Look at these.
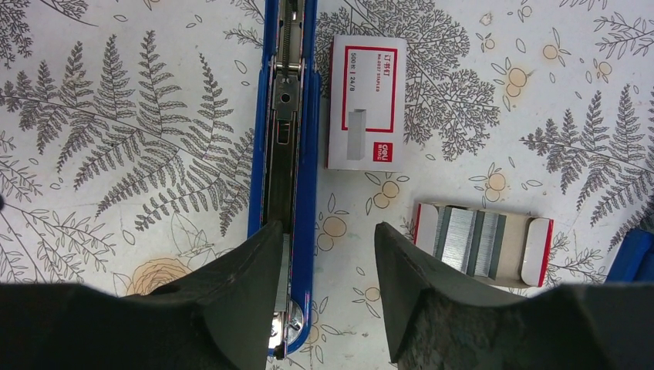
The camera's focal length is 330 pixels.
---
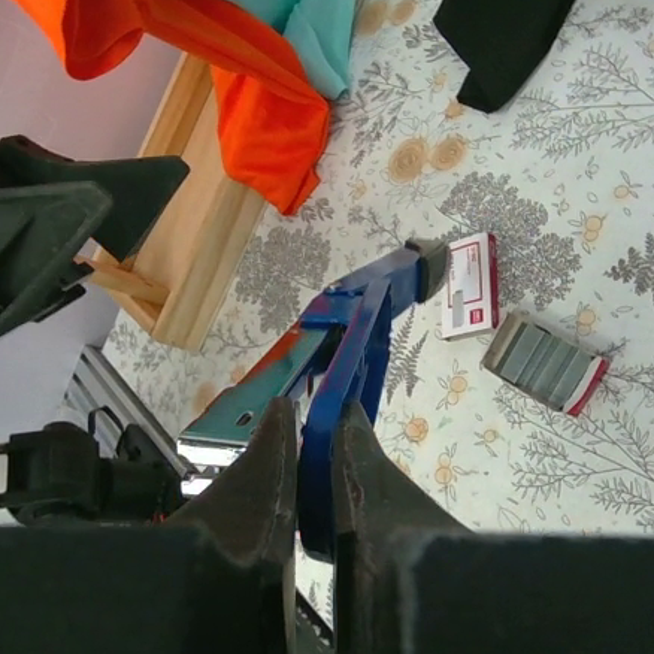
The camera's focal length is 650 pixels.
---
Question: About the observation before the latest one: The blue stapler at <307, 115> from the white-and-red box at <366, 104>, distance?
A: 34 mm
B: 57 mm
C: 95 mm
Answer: A

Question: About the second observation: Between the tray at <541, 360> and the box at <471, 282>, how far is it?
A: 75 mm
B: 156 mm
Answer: A

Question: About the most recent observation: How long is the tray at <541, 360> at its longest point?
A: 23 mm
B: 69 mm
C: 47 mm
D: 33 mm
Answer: B

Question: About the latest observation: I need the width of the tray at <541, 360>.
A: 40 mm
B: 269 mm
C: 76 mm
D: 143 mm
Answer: A

